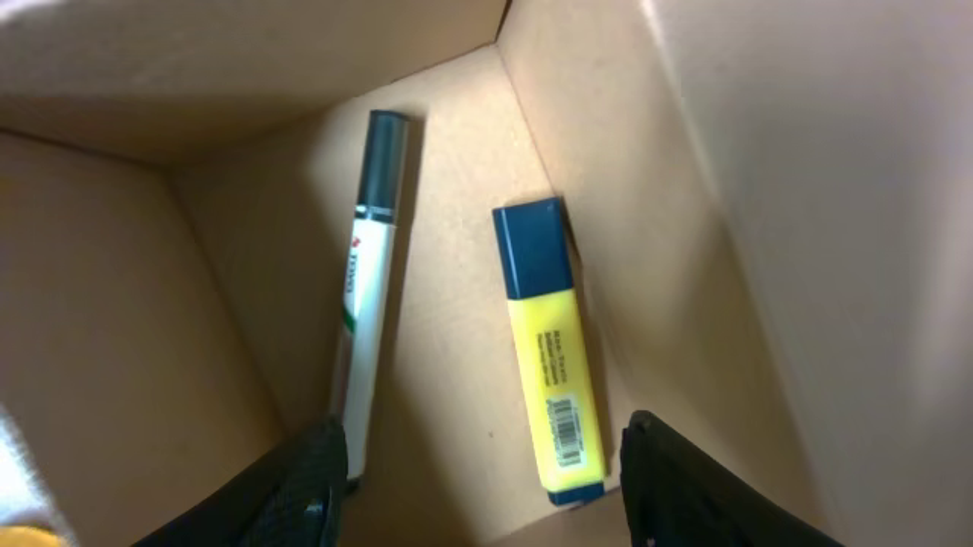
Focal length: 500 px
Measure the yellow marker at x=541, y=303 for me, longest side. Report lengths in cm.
11.2 cm

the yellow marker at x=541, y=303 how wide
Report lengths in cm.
2.4 cm

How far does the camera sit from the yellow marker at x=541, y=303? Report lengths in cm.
17.4 cm

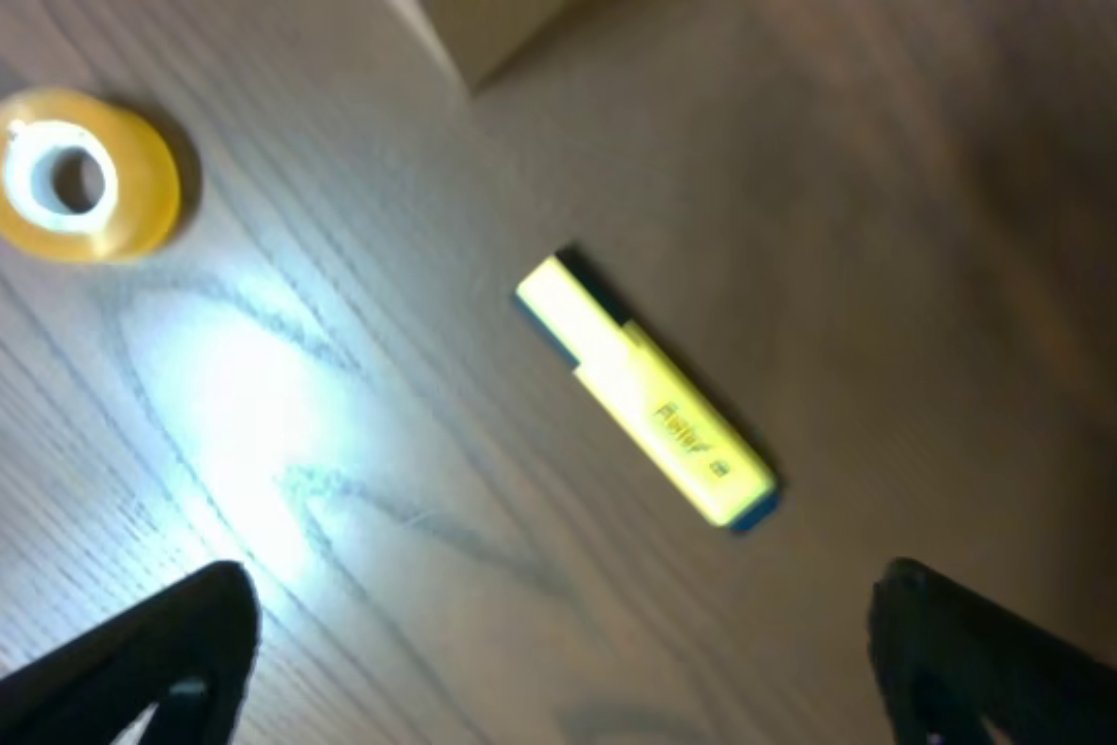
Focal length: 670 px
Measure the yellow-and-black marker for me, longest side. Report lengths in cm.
11.4 cm

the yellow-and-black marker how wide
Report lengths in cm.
2.6 cm

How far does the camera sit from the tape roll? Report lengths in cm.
21.1 cm

